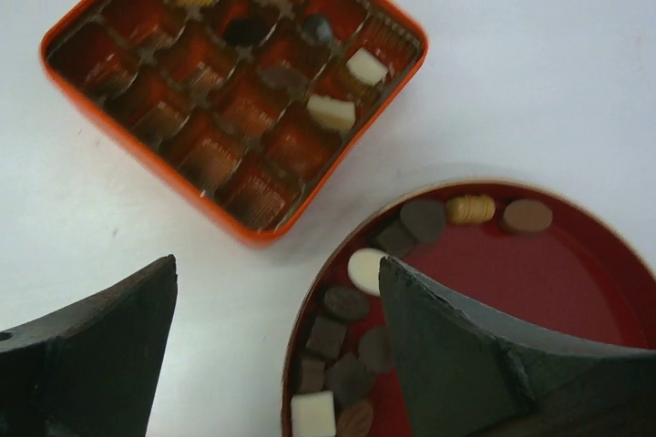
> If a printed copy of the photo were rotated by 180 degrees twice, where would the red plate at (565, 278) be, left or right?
right
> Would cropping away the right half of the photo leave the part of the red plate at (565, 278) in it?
no
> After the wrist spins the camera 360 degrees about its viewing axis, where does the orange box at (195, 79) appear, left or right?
left
